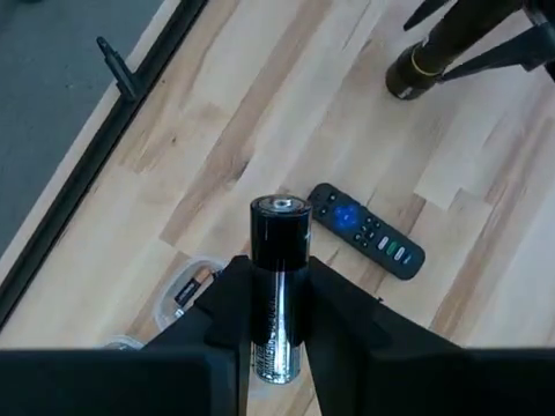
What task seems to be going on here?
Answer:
Picking up or moving a battery
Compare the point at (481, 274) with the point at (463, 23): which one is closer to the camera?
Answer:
The point at (463, 23).
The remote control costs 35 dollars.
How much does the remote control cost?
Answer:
The remote control costs 35 dollars.
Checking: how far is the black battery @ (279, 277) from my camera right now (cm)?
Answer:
About 8.8 cm.
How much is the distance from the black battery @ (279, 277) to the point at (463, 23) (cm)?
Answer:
About 32.1 cm.
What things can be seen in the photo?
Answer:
Batteries, a remote control, a clear container, a wooden table, grippers
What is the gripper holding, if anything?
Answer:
The gripper is holding a black and silver battery.
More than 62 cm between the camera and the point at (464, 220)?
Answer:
No.
